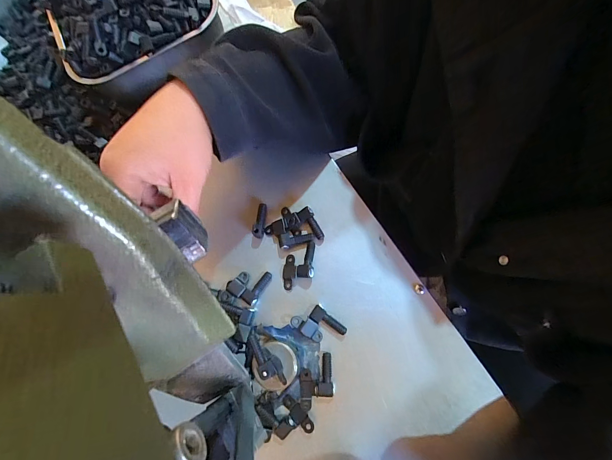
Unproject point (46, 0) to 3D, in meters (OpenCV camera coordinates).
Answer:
(-0.286, -0.252, 0.328)

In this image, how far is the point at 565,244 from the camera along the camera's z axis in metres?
0.22

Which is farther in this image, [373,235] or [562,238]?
[373,235]

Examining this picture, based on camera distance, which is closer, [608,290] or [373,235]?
[608,290]

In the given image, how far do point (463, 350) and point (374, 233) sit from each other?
5.14 inches

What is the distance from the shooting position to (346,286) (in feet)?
0.95

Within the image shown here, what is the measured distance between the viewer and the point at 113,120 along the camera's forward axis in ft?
1.16

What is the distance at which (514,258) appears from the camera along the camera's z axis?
0.25 metres

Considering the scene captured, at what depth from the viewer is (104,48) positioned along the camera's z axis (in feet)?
0.97

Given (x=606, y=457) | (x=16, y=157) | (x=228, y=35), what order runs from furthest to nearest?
(x=228, y=35)
(x=606, y=457)
(x=16, y=157)

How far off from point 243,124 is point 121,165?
0.314 feet

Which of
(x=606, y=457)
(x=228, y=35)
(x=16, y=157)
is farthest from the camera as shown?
(x=228, y=35)

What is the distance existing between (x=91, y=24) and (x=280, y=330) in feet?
1.17

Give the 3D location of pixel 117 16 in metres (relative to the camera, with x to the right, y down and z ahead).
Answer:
(-0.194, -0.220, 0.306)

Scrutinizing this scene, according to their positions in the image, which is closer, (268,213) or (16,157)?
(16,157)

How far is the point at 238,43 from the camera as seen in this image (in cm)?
27.6

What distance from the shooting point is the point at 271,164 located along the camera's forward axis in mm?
298

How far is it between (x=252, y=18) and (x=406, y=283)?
4.745ft

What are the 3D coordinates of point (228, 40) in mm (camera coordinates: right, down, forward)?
(-71, -173, 272)

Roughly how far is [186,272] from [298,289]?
0.618ft

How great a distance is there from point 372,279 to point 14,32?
1.850 feet

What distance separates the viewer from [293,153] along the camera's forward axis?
298mm

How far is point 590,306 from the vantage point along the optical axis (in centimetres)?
21.9
